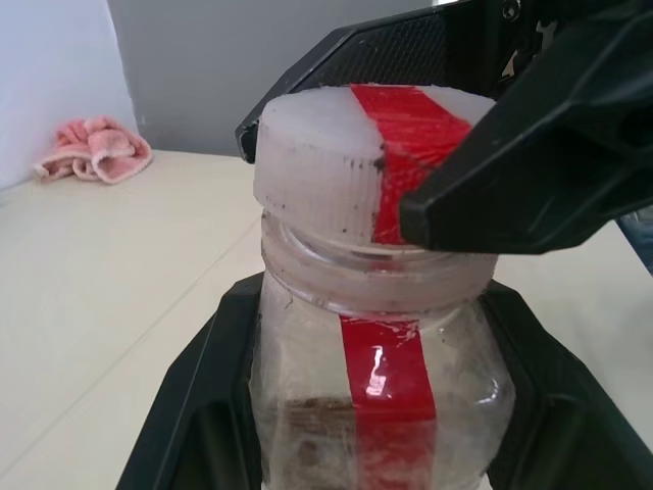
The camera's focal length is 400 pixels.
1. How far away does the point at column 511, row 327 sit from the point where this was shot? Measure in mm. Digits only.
67
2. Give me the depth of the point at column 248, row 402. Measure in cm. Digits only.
6.0
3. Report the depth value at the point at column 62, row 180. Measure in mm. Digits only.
591
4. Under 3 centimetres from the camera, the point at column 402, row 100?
No
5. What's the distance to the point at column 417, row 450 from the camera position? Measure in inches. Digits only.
2.3
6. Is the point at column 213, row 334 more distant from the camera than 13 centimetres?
No
